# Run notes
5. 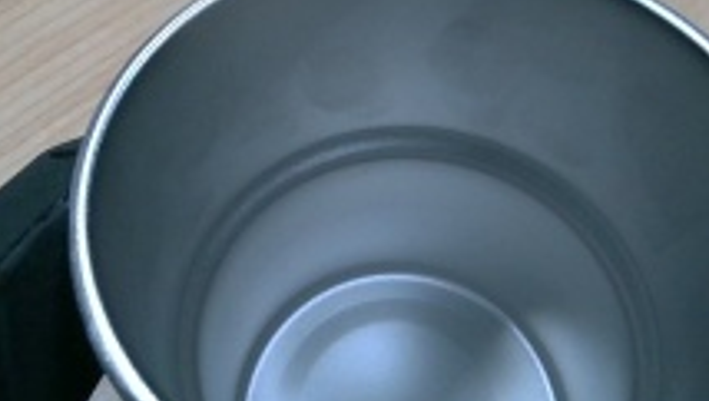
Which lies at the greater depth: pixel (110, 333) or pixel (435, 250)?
pixel (435, 250)

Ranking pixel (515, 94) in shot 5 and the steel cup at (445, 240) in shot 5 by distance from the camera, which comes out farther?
the steel cup at (445, 240) in shot 5

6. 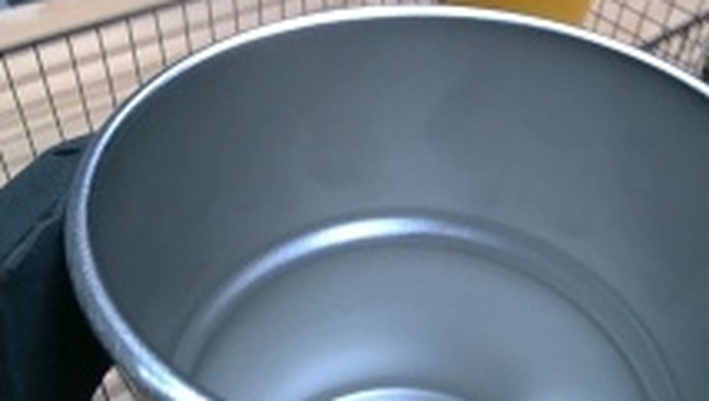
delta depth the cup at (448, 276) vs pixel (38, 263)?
6.1 centimeters

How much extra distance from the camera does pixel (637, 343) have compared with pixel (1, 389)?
3.6 centimeters

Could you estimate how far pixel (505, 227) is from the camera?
12.4 centimeters

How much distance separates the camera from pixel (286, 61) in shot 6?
9.9 centimeters

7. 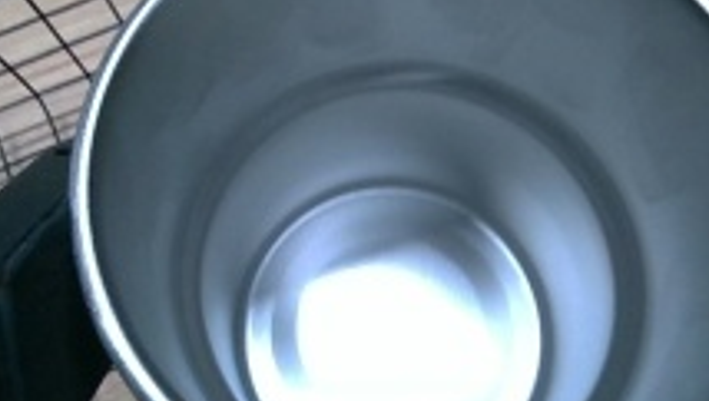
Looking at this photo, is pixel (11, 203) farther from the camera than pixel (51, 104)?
nope

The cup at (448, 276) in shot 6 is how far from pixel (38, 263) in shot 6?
7.8 centimeters

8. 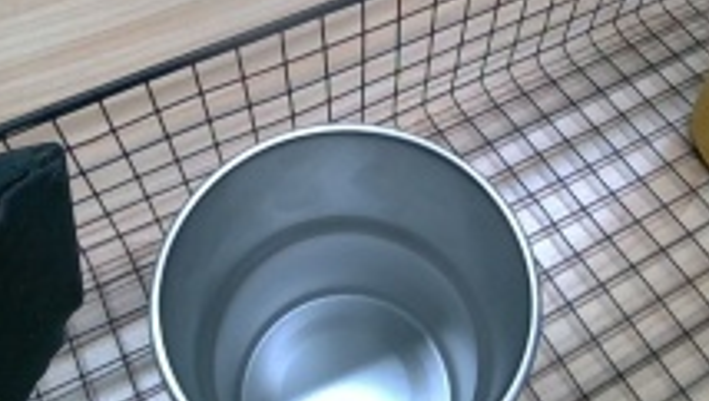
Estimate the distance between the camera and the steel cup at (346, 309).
22.7 centimeters

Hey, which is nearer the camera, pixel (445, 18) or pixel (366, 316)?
pixel (366, 316)

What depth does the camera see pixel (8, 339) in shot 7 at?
6.6 centimeters

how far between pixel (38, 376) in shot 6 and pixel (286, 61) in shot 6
5.1 centimeters

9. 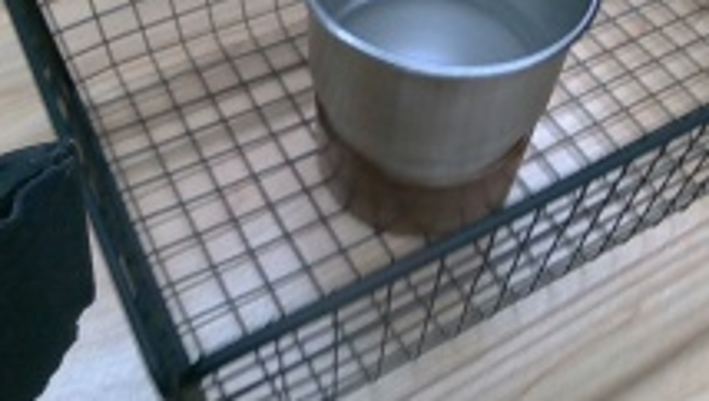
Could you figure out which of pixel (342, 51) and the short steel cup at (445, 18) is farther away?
the short steel cup at (445, 18)

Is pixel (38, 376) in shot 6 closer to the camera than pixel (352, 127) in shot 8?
yep

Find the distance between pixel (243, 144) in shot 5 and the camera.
9.8 centimeters

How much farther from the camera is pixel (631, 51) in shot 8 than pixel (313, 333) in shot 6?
15.9 centimeters

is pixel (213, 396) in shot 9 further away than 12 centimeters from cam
yep

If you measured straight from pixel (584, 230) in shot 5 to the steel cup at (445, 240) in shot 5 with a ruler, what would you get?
2.8 centimeters

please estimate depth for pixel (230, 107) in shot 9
25.9 centimeters

